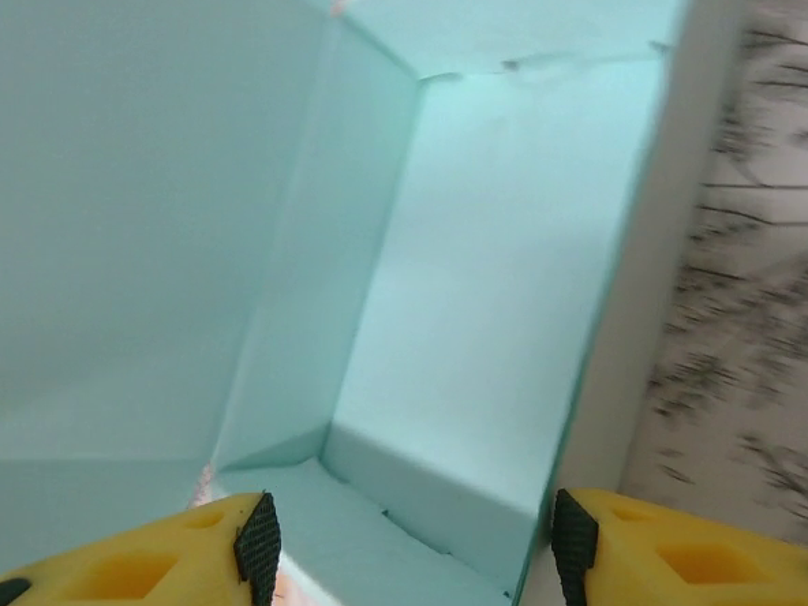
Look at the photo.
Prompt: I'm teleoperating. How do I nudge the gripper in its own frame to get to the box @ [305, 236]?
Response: 34 mm to the left, 22 mm up and 92 mm forward

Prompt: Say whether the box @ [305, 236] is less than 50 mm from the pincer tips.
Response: No

